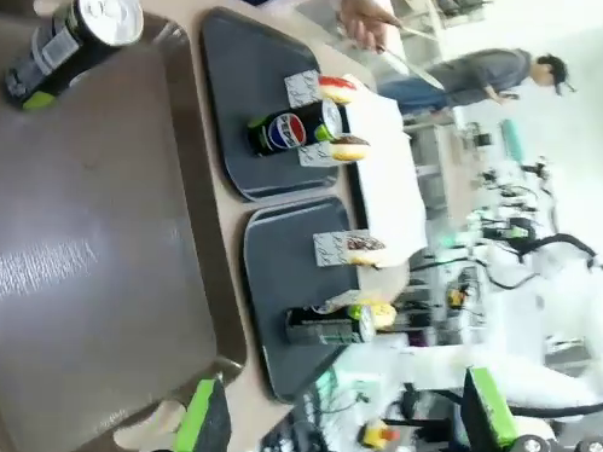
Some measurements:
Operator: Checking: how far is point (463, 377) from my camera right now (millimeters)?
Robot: 953 mm.
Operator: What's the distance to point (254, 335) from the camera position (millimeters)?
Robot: 521 mm.
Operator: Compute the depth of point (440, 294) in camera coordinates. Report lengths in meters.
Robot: 2.563 m.
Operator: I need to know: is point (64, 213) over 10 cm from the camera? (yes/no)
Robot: Yes.
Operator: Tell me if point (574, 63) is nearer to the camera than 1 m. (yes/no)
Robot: No.
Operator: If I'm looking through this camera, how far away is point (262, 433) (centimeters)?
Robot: 50.3 cm.
